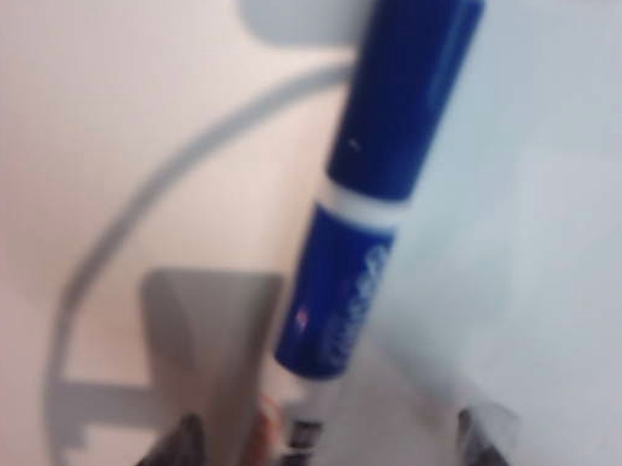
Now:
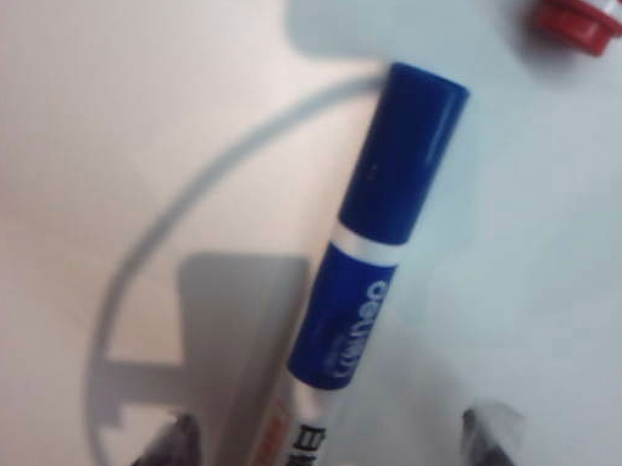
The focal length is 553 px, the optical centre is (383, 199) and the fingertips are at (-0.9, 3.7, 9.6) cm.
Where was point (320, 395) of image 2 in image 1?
[314, 387]
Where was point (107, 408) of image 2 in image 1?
[69, 429]
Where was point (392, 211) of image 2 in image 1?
[391, 158]
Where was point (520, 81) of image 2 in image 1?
out of view
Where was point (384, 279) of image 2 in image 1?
[383, 245]
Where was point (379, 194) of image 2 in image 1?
[376, 138]
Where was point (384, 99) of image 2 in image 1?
[378, 13]
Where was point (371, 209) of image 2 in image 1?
[367, 158]
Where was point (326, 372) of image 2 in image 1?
[321, 359]
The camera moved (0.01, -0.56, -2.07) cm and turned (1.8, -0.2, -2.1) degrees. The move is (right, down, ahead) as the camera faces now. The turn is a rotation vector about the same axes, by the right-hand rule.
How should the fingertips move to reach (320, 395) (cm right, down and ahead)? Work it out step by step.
Same point in image 1: (314, 387)
Lens distortion: small
With the camera's turn undone = (314, 387) rotated by (-1.8, 0.2, 2.1) degrees = (308, 404)
Parallax in x = 308 - 320 = -12 px
Pixels from centre = 308 - 383 = -75 px
Depth = (focal length * move right - pixels from centre * move ahead) / parallax = (553 * 0.01 - (-75) * (-2.07)) / (-12) = (5.53 - 155.25) / (-12) = -149.72 / (-12) = 12.5 cm
Right of the camera = (x - centre x) * depth / focal length = (320 - 383) * 12.5 / 553 = -1.4 cm
Down from the camera = (y - centre y) * depth / focal length = (395 - 199) * 12.5 / 553 = 4.4 cm
Offset = (right, down, depth) - fingertips = (-1.4, 4.4, 12.5) - (-0.9, 3.7, 9.6) = (-0.5, 0.7, 2.9) cm
Between the fingers? no
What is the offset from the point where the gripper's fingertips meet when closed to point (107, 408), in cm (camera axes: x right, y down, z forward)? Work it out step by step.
Same point in image 1: (69, 429)
Lens distortion: small
With the camera's turn undone = (69, 429) rotated by (-1.8, 0.2, 2.1) degrees = (59, 437)
Parallax in x = 59 - 107 = -48 px
Pixels from centre = 59 - 383 = -324 px
Depth = (focal length * move right - pixels from centre * move ahead) / parallax = (553 * 0.01 - (-324) * (-2.07)) / (-48) = (5.53 - 670.68) / (-48) = -665.15 / (-48) = 13.9 cm
Right of the camera = (x - centre x) * depth / focal length = (107 - 383) * 13.9 / 553 = -6.9 cm
Down from the camera = (y - centre y) * depth / focal length = (408 - 199) * 13.9 / 553 = 5.3 cm
Offset = (right, down, depth) - fingertips = (-6.9, 5.3, 13.9) - (-0.9, 3.7, 9.6) = (-6.0, 1.6, 4.3) cm
Between the fingers? no
